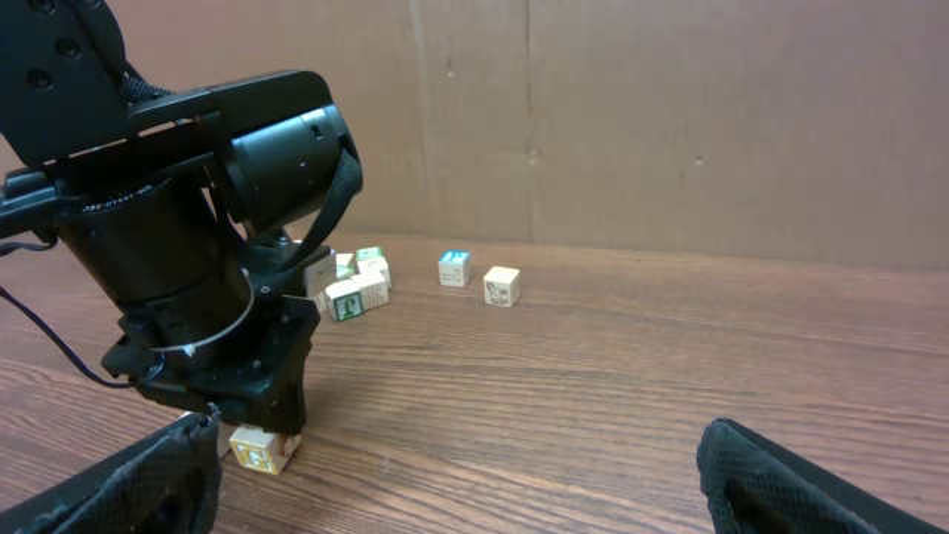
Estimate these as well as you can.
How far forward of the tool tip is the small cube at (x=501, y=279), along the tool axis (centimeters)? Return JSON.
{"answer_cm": 37.0}
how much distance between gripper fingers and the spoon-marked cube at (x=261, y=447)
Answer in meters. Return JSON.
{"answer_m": 0.269}
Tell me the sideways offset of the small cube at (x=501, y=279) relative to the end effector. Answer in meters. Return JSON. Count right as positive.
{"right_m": 0.030}
